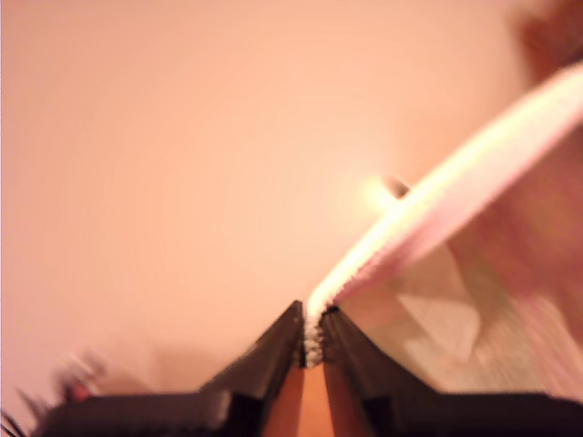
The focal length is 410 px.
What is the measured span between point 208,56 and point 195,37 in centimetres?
2.6

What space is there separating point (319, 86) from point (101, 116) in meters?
0.296

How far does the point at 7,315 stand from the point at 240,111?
413 millimetres

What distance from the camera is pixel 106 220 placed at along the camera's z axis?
0.554 meters

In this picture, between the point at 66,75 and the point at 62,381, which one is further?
the point at 62,381

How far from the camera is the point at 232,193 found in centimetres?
60.8

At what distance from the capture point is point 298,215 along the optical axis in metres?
0.661

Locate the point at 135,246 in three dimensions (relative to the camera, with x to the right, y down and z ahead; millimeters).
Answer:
(-233, 28, 580)

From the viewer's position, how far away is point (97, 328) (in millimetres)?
598

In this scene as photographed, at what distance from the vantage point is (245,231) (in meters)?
0.636

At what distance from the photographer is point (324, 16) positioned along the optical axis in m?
0.573

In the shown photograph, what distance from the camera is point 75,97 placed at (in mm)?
494

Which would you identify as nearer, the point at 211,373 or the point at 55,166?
the point at 55,166

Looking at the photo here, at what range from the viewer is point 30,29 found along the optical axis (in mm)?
454

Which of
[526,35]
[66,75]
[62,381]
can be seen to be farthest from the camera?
[526,35]

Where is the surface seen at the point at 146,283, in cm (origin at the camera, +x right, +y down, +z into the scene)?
(-22.7, 8.4, 60.4)

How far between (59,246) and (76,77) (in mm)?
215

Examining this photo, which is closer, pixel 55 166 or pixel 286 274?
pixel 55 166

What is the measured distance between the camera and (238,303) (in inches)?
26.51

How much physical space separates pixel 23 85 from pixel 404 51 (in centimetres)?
51.5

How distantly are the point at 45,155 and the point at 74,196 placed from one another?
2.31 inches

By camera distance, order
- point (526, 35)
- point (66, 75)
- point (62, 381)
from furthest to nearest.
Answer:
point (526, 35) → point (62, 381) → point (66, 75)

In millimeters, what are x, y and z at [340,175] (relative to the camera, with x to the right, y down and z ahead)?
(63, -83, 665)
